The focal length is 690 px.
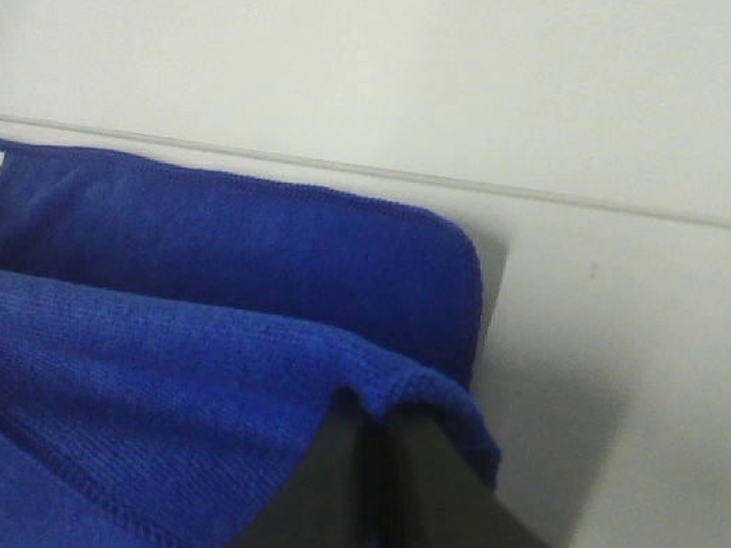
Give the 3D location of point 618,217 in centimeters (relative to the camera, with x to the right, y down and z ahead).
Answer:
(7.3, -1.6, 20.0)

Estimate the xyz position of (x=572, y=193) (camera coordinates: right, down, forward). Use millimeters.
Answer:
(62, -24, 207)

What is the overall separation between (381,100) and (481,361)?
0.338 ft

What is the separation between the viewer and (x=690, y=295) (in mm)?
186

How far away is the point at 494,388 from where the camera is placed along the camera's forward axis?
0.653 feet

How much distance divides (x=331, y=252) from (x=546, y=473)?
92mm

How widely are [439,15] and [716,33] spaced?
9.1 centimetres

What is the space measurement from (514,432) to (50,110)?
0.264 meters

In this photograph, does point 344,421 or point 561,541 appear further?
point 561,541

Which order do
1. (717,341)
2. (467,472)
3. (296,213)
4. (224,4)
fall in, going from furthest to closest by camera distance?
(224,4)
(296,213)
(717,341)
(467,472)

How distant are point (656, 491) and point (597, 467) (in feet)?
0.049

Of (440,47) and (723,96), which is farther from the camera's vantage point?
(440,47)

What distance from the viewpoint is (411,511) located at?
0.080 metres

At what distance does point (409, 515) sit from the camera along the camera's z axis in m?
0.081

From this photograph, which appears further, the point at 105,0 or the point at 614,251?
the point at 105,0

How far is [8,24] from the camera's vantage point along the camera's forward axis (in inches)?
14.48

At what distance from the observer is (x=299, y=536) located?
75 millimetres

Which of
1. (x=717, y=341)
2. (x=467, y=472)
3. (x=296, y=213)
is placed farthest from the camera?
(x=296, y=213)

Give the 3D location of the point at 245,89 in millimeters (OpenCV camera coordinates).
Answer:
(-48, -75, 279)

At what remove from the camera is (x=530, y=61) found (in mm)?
226

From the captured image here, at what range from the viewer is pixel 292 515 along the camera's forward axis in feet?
0.260

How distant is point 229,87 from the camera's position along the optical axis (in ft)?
0.929

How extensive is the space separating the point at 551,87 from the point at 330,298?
97mm
